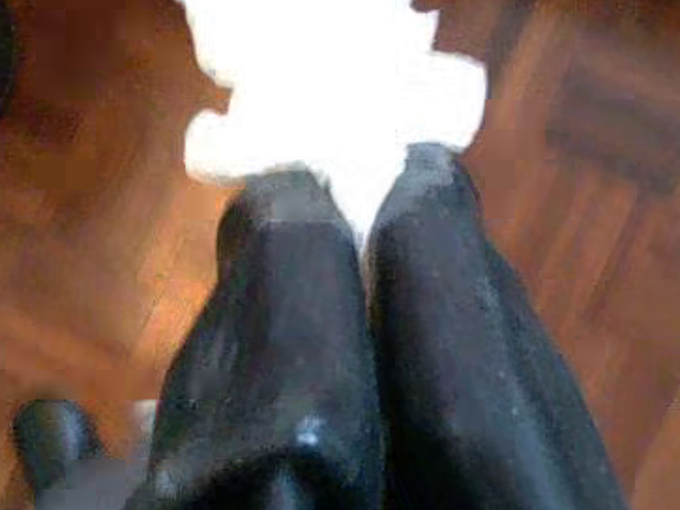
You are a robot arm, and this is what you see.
distance from the spot at (276, 154) to the crumpled white tissue at (300, 25)?
(A) 1.1 cm
(B) 2.2 cm
(B) 2.2 cm
How far do you reckon the spot at (295, 87) is from the spot at (244, 4)? [cm]
1.5 cm
Along the viewing direction, how far away is the crumpled white tissue at (300, 25)?
(A) 1.4 cm
(B) 9.8 cm
(C) 2.6 cm
(D) 5.1 cm
(B) 9.8 cm
Next: the spot at (212, 4) or the spot at (454, 297), which is closer to the camera?
(A) the spot at (212, 4)
(B) the spot at (454, 297)
(B) the spot at (454, 297)
How far does the spot at (12, 66) sit from the spot at (454, 297)?
(A) 68.7 cm
(B) 104.4 cm
(A) 68.7 cm
Please determine how far apart the spot at (212, 4) and the spot at (433, 79) are.
(A) 1.5 cm
(B) 6.4 cm
(C) 3.1 cm
(D) 0.7 cm
(C) 3.1 cm
